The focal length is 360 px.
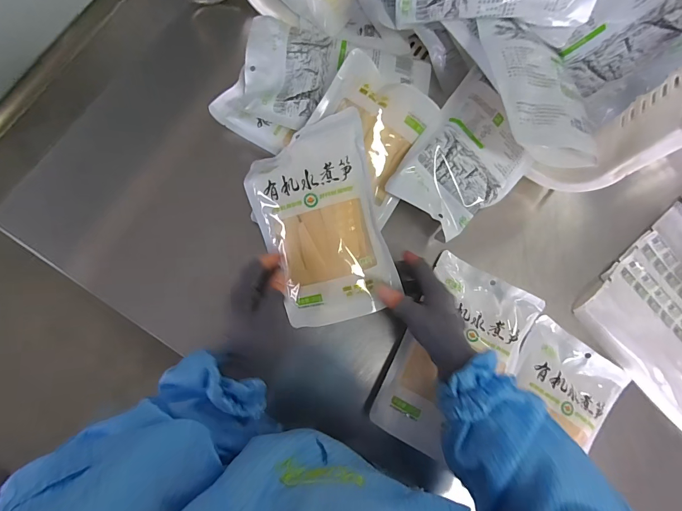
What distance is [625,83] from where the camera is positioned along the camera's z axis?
483 mm

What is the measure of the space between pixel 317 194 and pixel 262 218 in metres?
0.09

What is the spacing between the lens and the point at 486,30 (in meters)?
0.44

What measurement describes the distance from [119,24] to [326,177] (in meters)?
1.63

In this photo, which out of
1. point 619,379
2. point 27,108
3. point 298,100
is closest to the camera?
point 298,100

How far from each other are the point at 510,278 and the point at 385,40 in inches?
16.01

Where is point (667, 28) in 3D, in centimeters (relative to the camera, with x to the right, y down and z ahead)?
(39.0, -27.1, 42.6)

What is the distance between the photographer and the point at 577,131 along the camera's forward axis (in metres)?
0.42

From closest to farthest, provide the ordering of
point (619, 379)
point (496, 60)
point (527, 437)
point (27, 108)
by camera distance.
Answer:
point (527, 437) → point (496, 60) → point (619, 379) → point (27, 108)

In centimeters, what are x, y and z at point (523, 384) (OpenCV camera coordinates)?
(24.8, 17.6, 48.5)

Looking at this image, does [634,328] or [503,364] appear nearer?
[503,364]

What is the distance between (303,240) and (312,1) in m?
0.35

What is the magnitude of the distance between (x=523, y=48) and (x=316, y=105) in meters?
0.26

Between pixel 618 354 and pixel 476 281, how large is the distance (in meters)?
0.24

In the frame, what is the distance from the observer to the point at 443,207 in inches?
18.50

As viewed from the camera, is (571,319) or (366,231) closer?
(366,231)

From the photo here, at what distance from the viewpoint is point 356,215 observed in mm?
453

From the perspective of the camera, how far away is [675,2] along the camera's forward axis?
1.345ft

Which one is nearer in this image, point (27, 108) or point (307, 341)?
point (307, 341)

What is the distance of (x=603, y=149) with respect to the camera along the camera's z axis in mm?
500

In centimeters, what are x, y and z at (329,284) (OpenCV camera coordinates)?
(-1.5, 3.7, 45.3)

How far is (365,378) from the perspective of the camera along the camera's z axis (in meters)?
0.50

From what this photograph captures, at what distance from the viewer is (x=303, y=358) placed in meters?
0.49
